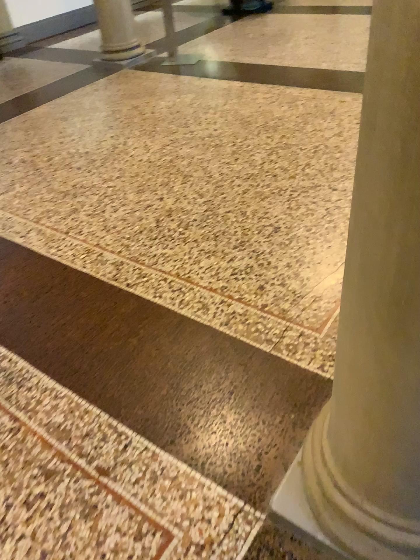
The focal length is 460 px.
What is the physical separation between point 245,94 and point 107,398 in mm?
3305

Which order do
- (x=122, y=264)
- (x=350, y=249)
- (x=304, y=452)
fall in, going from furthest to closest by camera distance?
1. (x=122, y=264)
2. (x=304, y=452)
3. (x=350, y=249)

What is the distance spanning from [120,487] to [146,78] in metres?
4.51

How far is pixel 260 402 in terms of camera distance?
5.25ft

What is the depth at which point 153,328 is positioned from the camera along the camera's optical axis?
1.95 metres

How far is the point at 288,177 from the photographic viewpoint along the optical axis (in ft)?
9.32

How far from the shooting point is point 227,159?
311cm

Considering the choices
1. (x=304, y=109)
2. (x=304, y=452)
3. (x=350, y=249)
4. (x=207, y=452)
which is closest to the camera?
(x=350, y=249)

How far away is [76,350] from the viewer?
1.90 metres

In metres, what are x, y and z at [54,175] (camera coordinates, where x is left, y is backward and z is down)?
(1.08, -3.25, -0.69)

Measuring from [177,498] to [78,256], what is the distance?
144cm

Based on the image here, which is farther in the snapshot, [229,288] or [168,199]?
[168,199]

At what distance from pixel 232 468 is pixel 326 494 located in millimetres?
326

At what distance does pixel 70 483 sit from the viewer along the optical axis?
145 centimetres

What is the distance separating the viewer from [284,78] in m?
4.45

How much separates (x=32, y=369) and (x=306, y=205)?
1.63 m

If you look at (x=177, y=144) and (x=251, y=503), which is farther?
(x=177, y=144)

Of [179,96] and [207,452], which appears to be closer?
[207,452]

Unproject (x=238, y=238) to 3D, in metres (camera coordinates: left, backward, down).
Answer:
(-0.15, -2.39, -0.18)

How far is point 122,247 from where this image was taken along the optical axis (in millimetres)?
2449

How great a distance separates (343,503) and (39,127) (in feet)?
12.8

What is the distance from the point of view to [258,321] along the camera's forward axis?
75.2 inches

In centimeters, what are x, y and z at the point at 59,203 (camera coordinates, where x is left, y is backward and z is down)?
(94, -292, -44)
